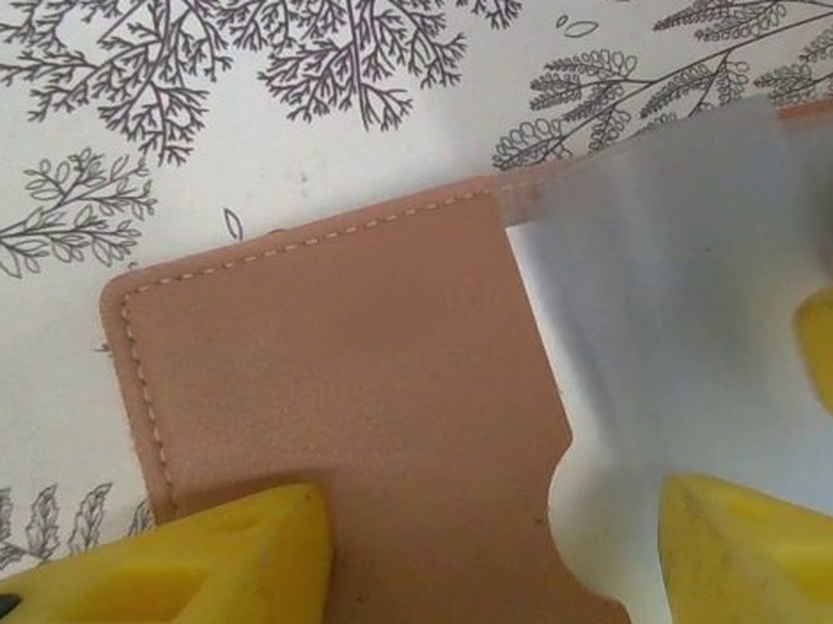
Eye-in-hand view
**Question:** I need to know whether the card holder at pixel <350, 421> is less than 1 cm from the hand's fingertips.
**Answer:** No

